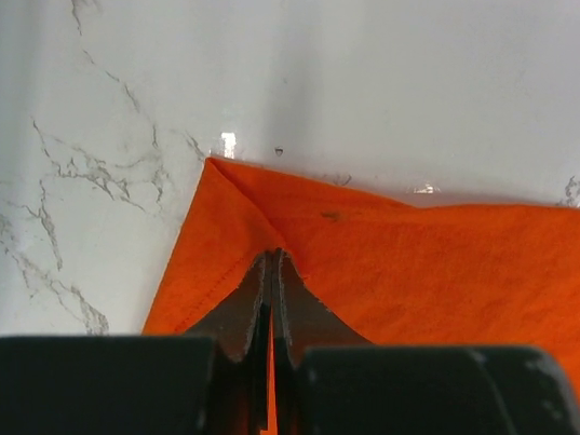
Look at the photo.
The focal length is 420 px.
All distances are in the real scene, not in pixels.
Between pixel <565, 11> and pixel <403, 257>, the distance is 3.8 inches.
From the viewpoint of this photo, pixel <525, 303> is 6.6 inches away.
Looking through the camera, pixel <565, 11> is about 5.3 inches away.
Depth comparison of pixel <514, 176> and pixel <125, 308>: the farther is pixel <125, 308>.
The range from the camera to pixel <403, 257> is 6.4 inches.
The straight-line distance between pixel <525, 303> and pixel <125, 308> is 6.3 inches.
